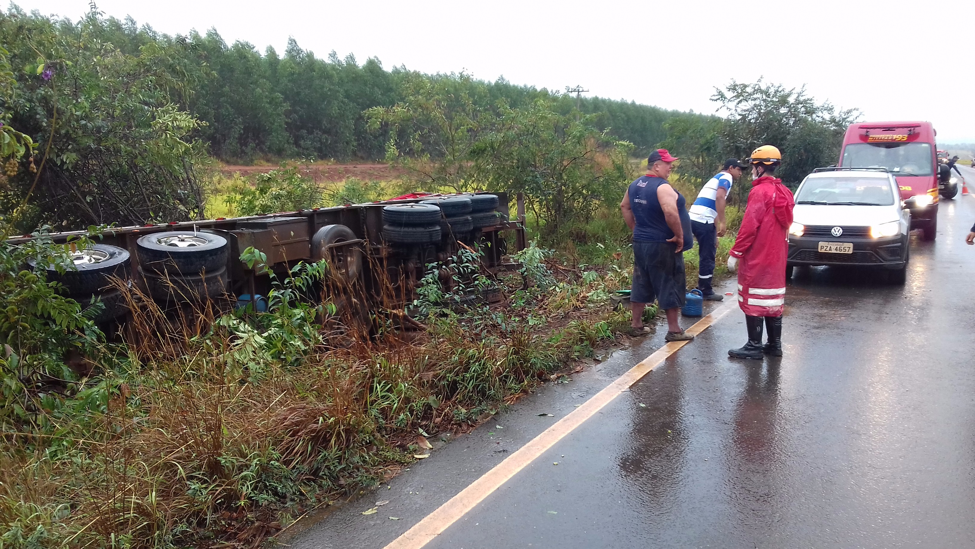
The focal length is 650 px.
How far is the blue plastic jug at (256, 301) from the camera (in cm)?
626.6
